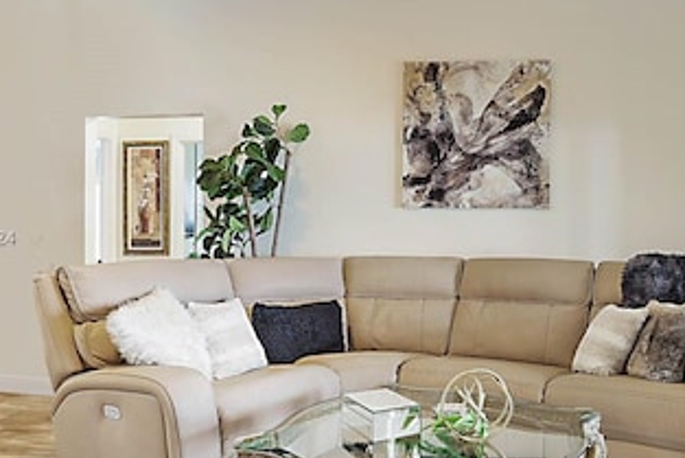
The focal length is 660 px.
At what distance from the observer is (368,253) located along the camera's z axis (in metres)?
4.61

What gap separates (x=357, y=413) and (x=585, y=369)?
48.0 inches

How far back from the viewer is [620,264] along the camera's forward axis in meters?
3.53

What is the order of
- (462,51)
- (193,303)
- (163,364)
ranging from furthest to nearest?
(462,51), (193,303), (163,364)

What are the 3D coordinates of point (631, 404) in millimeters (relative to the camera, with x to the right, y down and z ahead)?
(1272, 771, 2742)

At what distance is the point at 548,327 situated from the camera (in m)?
3.58

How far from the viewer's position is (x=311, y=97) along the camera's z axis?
15.5ft

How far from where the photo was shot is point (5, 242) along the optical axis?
538 centimetres

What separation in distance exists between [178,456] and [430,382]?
1296 mm

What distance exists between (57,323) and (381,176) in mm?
2275

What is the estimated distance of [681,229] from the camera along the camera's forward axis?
13.3ft

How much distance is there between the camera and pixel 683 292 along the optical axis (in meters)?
3.14

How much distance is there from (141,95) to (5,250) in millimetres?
1580

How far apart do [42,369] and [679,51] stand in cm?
504

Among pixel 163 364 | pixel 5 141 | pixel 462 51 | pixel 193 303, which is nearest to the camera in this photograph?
pixel 163 364

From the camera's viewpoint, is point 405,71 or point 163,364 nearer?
point 163,364

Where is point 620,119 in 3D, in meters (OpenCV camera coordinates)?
(1.85, -0.72, 4.17)

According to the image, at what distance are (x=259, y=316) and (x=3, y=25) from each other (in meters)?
3.29

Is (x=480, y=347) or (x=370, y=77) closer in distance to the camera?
(x=480, y=347)

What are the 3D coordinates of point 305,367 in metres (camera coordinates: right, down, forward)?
(-0.17, 0.69, 3.34)

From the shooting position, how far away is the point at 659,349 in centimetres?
285

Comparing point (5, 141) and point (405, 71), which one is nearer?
point (405, 71)

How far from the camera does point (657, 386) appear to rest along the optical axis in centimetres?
275
